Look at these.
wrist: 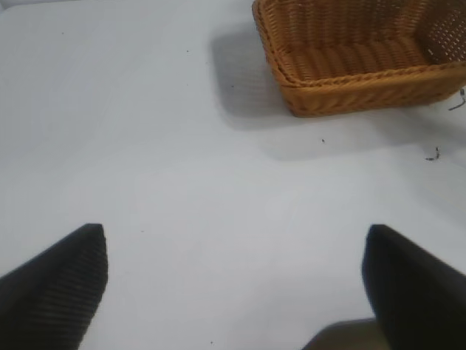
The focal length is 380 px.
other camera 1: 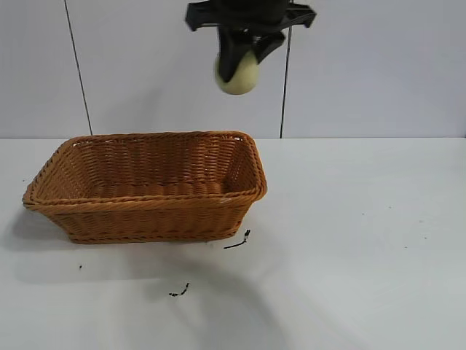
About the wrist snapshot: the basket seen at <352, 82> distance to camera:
37 cm
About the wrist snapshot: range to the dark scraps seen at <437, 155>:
41 cm
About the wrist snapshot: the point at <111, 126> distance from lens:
44 cm
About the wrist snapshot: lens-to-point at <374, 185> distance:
39 cm
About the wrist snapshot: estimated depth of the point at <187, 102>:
47 cm
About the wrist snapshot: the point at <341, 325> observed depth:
31 cm
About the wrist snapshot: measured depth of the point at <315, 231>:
36 cm
